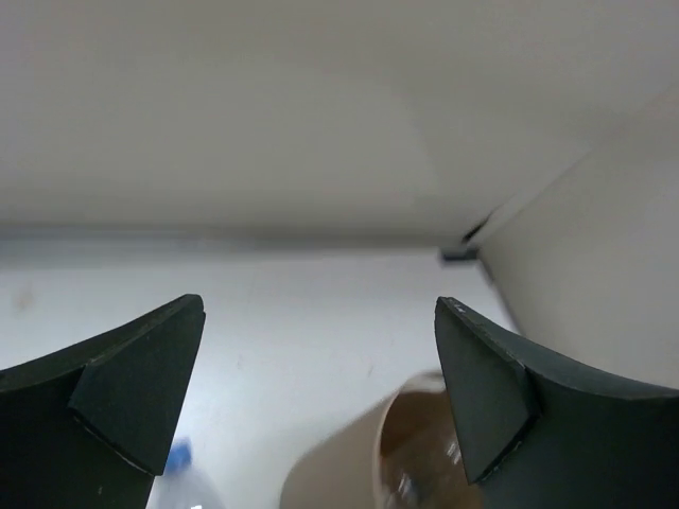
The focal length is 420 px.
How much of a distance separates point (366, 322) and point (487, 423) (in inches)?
23.34

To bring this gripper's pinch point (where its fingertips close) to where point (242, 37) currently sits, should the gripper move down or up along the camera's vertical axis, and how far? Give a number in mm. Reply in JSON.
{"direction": "up", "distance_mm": 234}

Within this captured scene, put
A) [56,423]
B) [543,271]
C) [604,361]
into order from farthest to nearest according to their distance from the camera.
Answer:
[543,271] → [604,361] → [56,423]

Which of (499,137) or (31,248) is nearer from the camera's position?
(31,248)

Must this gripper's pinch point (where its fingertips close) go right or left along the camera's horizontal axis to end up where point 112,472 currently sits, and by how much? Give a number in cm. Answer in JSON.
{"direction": "left", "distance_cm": 4.3}

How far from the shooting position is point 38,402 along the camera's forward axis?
0.067 m

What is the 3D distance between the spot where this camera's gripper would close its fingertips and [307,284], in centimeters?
52.9

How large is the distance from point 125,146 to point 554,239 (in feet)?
2.689

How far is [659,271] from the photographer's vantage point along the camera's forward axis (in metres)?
0.720

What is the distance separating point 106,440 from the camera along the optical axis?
0.087 metres

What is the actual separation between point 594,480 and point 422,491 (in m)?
0.418

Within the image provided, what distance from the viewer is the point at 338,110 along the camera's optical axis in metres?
0.528

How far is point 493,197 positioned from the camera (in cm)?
86.3

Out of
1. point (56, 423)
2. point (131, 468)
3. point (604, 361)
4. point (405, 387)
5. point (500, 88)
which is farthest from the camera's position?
point (604, 361)

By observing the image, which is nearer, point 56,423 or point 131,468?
point 56,423

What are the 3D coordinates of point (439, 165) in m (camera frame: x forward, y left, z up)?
(0.702, -0.183, 0.156)

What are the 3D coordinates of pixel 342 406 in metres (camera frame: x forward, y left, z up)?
(0.586, -0.015, -0.209)

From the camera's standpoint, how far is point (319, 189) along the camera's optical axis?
0.658m

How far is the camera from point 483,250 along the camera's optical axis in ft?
3.317

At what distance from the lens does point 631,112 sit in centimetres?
73.8

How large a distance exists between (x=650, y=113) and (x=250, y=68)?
70.3cm

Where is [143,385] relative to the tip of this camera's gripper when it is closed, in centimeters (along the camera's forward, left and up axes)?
(-4.5, 4.2, -1.5)

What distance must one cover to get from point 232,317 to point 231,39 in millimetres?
350

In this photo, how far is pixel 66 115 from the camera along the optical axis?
420 millimetres

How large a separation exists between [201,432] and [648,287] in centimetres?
77.5

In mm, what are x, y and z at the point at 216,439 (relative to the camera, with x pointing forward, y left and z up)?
(491, 136, -215)
